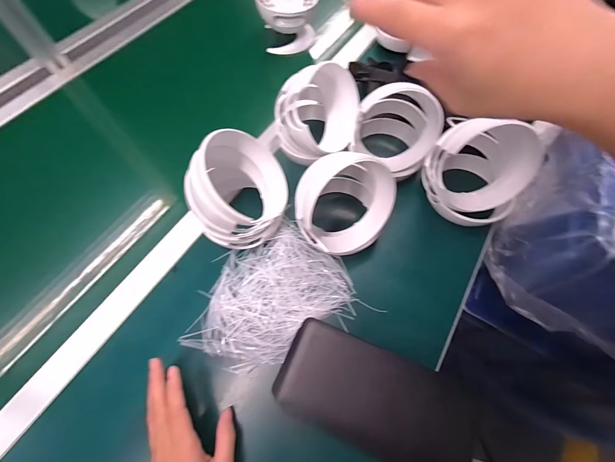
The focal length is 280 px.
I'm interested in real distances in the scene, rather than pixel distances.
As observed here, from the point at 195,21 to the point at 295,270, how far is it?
0.584 metres

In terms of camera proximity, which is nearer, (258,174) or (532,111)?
(532,111)

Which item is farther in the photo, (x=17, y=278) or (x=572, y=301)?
(x=17, y=278)

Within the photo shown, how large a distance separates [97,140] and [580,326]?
38.26 inches

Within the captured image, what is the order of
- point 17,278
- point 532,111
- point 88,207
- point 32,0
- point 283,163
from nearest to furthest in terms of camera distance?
point 532,111 < point 283,163 < point 17,278 < point 88,207 < point 32,0

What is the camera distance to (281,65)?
0.672m

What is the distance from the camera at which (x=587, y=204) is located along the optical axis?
0.308 meters

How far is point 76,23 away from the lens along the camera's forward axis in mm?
1001

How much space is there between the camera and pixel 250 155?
14.89 inches

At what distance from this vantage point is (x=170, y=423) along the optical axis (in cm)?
25.9

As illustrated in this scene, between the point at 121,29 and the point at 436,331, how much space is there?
0.887m

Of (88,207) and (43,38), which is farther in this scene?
(88,207)

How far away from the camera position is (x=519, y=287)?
35.4cm

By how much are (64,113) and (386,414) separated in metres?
0.812

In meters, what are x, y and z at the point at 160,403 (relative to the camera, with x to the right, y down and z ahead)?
(-0.138, 0.161, 0.263)

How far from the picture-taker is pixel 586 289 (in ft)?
0.987

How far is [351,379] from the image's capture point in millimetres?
232

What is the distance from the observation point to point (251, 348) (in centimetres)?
33.5

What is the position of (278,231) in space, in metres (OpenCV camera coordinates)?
(-0.041, 0.001, 0.399)

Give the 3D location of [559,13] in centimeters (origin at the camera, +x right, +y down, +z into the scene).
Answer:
(11.7, -10.1, 13.0)

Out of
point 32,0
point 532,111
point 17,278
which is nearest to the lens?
point 532,111

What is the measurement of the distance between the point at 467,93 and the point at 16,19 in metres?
0.727

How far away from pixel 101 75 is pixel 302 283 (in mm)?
641
